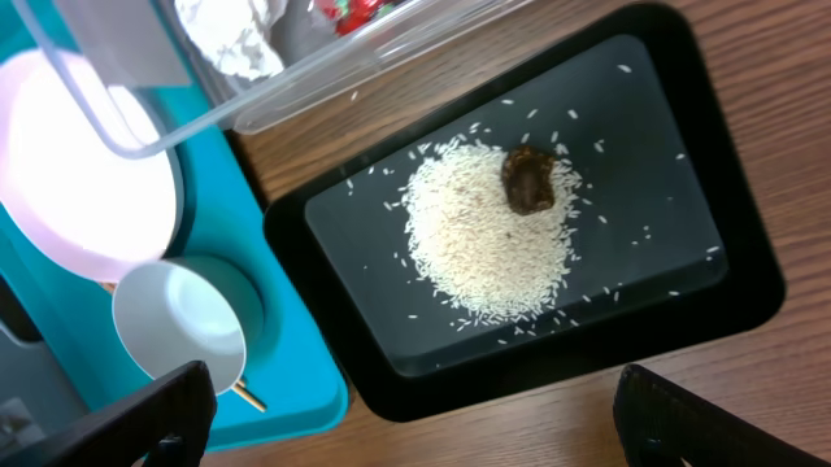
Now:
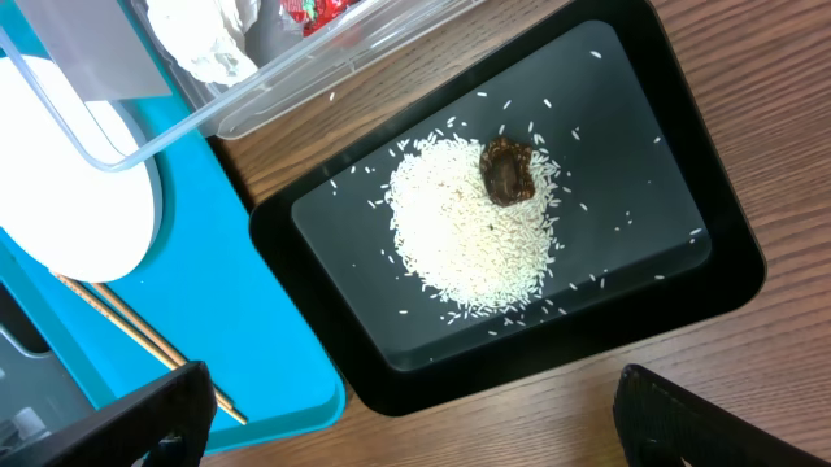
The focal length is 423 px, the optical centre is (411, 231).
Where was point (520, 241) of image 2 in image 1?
[536, 251]
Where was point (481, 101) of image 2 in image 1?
[505, 109]
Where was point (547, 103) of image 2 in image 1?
[572, 114]
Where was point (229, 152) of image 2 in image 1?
[244, 147]
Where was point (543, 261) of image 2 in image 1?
[558, 272]
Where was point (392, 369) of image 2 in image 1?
[397, 374]
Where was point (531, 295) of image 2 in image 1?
[544, 305]
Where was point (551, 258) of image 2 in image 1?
[566, 269]
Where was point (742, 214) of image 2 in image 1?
[764, 233]
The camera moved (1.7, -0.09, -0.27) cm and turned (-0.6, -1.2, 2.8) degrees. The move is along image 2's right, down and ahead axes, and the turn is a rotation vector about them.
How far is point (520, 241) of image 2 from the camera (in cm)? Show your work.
In image 1: (536, 251)
Lens distortion: small
With the camera's turn undone = (536, 251) rotated by (0.6, 1.2, -2.8) degrees = (546, 240)
Parallax in x = 546 - 520 = 26 px
Pixels from centre = 546 - 411 = 135 px
Depth = (focal length × move right - pixels from centre × move ahead) / parallax = (423 × 1.7 - 135 × (-0.27)) / 26 = (719.1 - (-36.45)) / 26 = 755.55 / 26 = 29.1 cm
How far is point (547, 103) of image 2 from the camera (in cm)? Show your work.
In image 1: (572, 114)
Lens distortion: small
With the camera's turn undone = (572, 114) rotated by (0.6, 1.2, -2.8) degrees = (577, 100)
Parallax in x = 577 - 547 = 30 px
Pixels from centre = 577 - 411 = 166 px
Depth = (focal length × move right - pixels from centre × move ahead) / parallax = (423 × 1.7 - 166 × (-0.27)) / 30 = (719.1 - (-44.82)) / 30 = 763.92 / 30 = 25.5 cm
